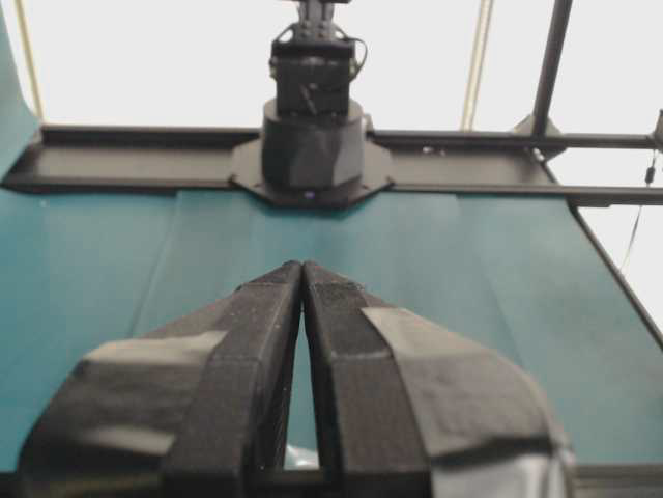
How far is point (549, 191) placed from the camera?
706mm

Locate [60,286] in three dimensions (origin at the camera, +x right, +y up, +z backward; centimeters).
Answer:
(-22.4, -3.7, -57.0)

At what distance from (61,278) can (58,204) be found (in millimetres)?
141

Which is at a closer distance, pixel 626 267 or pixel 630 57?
pixel 626 267

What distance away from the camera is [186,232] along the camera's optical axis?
64.2 centimetres

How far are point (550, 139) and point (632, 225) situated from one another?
16.7cm

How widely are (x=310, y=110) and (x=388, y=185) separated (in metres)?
0.121

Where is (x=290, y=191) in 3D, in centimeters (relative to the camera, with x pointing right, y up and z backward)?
(-3.0, 5.5, -68.7)

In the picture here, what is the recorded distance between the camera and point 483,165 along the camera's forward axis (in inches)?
30.24

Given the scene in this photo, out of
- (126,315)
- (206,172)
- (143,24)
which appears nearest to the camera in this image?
(126,315)

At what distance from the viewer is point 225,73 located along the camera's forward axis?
113.4 centimetres

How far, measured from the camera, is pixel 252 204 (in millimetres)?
691

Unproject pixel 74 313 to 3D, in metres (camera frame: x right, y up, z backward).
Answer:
(-0.201, -0.057, -0.539)

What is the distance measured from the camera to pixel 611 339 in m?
0.520

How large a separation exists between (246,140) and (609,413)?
0.520m

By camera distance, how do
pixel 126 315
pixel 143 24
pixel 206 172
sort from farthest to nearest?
pixel 143 24 → pixel 206 172 → pixel 126 315

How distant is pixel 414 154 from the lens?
2.604ft

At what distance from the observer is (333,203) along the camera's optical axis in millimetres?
672

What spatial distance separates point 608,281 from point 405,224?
195 millimetres

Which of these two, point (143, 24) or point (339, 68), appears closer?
point (339, 68)

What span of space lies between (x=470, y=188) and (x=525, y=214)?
0.214ft

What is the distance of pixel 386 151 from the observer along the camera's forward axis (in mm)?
770

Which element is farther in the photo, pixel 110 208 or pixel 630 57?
pixel 630 57
